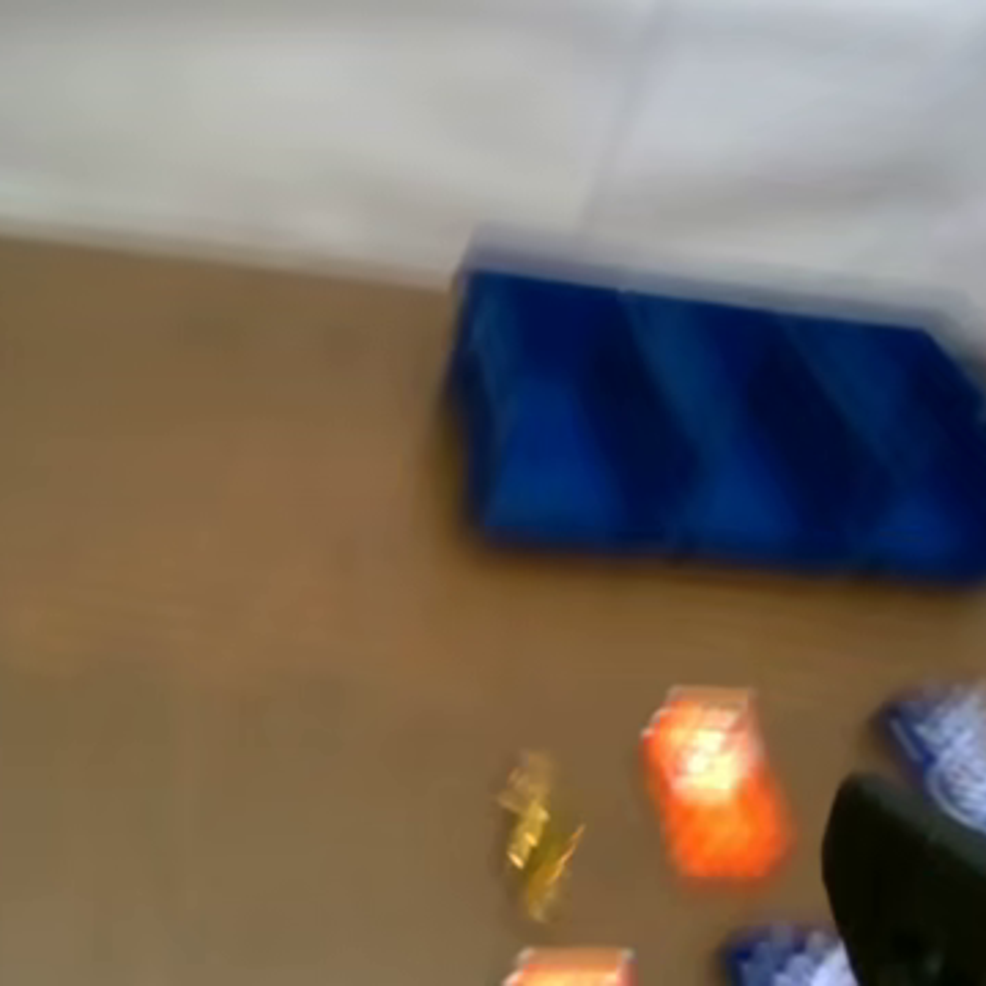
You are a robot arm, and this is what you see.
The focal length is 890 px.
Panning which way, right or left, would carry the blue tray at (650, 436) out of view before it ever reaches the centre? left
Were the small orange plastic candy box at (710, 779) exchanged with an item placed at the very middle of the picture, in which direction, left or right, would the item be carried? right
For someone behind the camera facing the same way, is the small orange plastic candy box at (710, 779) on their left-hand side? no
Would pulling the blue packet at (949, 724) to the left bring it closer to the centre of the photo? yes
